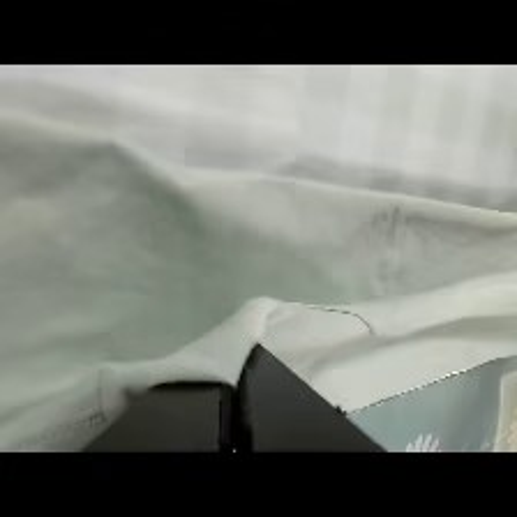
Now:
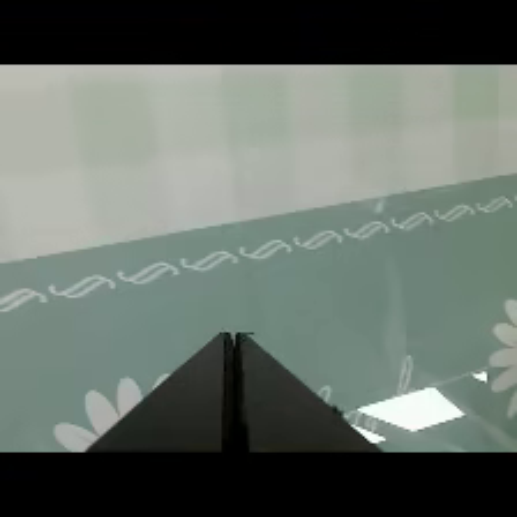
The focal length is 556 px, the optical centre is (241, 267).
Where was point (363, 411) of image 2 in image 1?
out of view
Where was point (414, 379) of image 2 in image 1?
out of view
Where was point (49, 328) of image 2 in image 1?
out of view
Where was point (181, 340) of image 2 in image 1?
out of view
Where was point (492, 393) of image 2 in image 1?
out of view
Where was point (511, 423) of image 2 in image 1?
out of view
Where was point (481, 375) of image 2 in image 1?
out of view
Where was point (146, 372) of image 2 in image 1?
out of view
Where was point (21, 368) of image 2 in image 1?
out of view
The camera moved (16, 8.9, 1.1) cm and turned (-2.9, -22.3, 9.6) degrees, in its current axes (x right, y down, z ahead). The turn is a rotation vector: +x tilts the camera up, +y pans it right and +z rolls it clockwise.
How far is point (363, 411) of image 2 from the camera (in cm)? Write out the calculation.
Match in image 1: out of view, so can't triangulate
Depth by eye ≈ 35.7 cm
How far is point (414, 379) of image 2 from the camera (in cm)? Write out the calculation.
Match in image 1: out of view, so can't triangulate
Depth by eye ≈ 36.9 cm
